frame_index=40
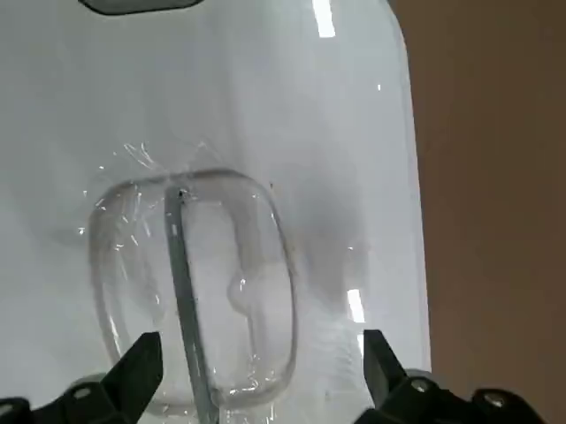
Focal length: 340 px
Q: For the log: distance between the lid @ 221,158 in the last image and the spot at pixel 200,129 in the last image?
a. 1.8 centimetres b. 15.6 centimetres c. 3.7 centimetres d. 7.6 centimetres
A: a. 1.8 centimetres
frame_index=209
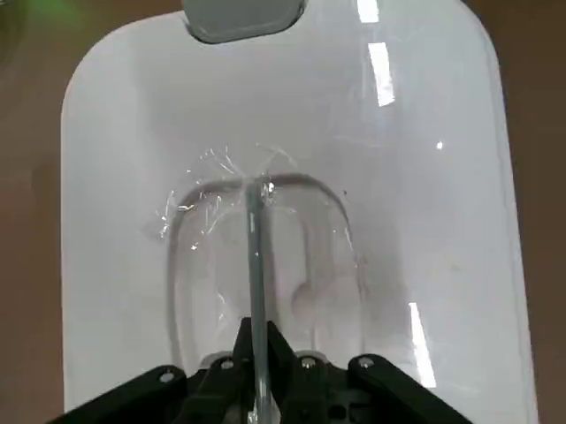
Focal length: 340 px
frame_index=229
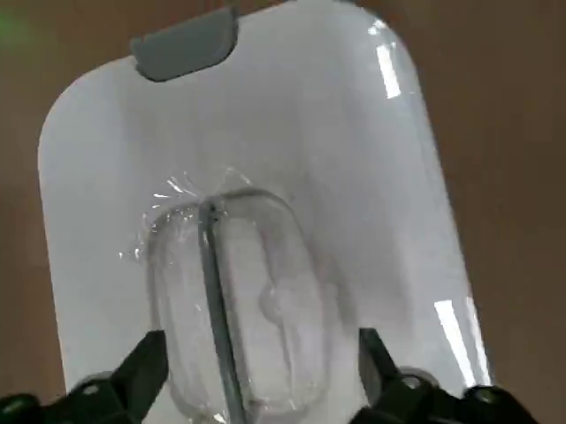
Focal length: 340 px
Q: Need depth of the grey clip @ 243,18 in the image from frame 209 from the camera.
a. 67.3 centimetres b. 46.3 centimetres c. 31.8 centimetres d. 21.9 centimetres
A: d. 21.9 centimetres
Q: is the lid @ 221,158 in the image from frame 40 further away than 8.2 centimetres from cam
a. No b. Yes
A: b. Yes
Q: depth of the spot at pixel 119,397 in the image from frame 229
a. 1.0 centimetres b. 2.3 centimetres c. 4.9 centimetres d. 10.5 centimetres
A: d. 10.5 centimetres
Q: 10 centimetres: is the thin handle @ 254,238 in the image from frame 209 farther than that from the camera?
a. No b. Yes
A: b. Yes
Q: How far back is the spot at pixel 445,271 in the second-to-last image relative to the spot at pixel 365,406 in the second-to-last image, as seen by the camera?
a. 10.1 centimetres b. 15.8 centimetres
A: a. 10.1 centimetres
